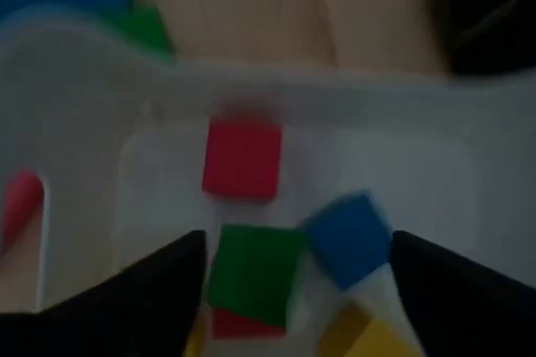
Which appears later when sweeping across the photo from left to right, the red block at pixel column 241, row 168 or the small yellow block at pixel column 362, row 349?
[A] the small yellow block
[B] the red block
A
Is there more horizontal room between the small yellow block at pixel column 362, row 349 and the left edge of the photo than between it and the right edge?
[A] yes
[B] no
A
